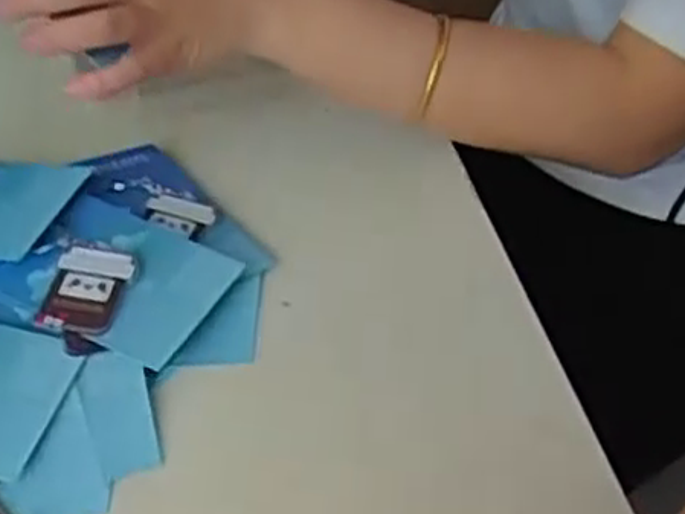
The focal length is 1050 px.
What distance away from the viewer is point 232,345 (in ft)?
1.721

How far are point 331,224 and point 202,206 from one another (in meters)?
0.077

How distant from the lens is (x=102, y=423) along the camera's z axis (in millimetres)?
488

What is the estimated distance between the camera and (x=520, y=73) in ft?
2.024

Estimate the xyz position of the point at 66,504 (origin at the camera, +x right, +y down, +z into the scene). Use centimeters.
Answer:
(-12.0, 10.7, 46.2)

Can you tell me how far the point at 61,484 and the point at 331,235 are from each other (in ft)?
0.729

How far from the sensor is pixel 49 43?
20.40 inches

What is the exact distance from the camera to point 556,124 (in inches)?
24.99

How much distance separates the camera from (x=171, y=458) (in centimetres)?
48.1

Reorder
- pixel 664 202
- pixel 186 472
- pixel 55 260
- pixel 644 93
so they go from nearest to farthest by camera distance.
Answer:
1. pixel 186 472
2. pixel 55 260
3. pixel 644 93
4. pixel 664 202

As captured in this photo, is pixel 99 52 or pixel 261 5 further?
pixel 261 5

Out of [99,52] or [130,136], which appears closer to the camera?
[99,52]

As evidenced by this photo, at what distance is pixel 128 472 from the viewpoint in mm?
475

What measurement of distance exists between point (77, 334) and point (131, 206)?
0.327 ft

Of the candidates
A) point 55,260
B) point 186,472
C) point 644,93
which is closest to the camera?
point 186,472

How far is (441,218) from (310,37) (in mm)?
132

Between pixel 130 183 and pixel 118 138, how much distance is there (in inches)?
2.65

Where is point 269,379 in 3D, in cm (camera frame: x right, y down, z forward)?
(-3.6, 5.9, 51.6)

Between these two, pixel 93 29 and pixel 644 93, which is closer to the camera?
pixel 93 29

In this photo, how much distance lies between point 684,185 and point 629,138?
0.444ft

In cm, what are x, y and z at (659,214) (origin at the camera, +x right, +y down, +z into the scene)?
(23.3, -3.2, 77.1)

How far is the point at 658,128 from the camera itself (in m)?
0.635

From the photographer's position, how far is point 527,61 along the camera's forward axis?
24.27 inches
